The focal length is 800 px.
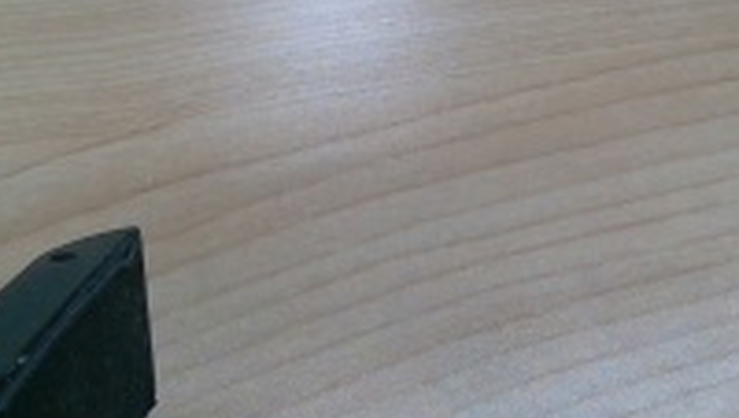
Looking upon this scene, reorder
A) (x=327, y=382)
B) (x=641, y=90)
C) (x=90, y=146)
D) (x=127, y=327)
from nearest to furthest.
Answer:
(x=127, y=327), (x=327, y=382), (x=90, y=146), (x=641, y=90)

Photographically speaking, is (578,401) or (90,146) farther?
(90,146)

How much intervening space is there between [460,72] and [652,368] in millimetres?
71

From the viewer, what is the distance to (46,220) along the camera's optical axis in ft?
0.435

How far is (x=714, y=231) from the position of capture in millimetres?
143

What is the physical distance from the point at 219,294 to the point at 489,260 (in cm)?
4.5

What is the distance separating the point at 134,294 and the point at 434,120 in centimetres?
8.1

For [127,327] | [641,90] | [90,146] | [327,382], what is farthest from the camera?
[641,90]

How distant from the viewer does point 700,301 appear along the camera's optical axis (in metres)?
0.133

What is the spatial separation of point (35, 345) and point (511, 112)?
110mm

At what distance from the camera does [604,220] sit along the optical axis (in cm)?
14.2

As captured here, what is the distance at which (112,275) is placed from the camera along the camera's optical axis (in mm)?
82

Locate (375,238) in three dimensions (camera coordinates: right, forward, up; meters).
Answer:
(0.001, 0.136, -0.005)

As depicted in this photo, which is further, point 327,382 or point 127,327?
point 327,382

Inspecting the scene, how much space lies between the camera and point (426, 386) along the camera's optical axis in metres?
0.119

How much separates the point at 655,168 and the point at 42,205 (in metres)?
0.110

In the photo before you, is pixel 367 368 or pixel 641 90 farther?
pixel 641 90

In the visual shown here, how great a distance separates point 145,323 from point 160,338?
31 millimetres

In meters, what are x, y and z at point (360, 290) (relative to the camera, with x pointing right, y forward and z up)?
(-0.001, 0.129, -0.013)

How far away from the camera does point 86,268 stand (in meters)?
0.081

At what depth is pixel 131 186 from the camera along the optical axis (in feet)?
0.454

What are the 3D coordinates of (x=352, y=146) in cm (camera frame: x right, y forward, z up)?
(-0.3, 14.8, 1.1)

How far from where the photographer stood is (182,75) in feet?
0.512
